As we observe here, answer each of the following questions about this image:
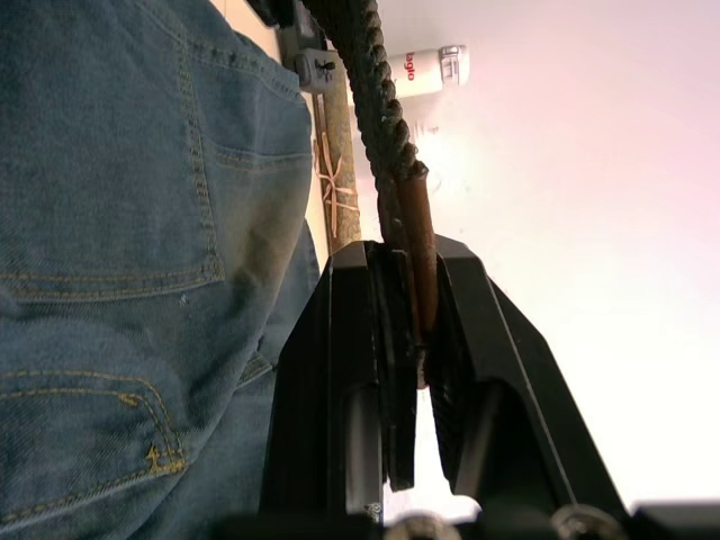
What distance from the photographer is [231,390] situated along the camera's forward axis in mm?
259

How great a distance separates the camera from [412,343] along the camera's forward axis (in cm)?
6.6

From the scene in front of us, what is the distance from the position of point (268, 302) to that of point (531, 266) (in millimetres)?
532

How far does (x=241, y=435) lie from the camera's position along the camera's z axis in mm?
263

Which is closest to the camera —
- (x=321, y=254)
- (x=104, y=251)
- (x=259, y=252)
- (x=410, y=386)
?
(x=410, y=386)

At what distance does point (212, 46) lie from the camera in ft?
1.02

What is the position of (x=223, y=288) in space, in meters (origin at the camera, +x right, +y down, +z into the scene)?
(-0.084, 0.014, 0.274)

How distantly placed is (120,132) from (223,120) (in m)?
0.11

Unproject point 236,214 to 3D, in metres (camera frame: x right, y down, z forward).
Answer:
(-0.087, -0.037, 0.317)

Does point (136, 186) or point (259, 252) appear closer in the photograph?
point (136, 186)

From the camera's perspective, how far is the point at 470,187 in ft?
2.44

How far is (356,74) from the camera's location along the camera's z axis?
3.04 inches

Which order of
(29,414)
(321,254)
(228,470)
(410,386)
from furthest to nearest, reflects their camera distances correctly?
1. (321,254)
2. (228,470)
3. (29,414)
4. (410,386)

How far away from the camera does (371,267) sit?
0.244 ft

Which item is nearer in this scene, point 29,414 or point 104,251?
point 29,414

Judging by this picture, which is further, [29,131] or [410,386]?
[29,131]

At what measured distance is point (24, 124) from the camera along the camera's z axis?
16.1 cm

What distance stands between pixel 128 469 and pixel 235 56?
0.926ft

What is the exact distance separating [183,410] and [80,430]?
61 millimetres

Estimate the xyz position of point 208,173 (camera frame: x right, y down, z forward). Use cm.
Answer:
(-9.9, -6.0, 29.1)

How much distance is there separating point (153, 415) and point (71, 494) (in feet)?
0.14

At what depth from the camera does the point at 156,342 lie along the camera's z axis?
20.5cm

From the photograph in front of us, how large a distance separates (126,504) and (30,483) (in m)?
0.05
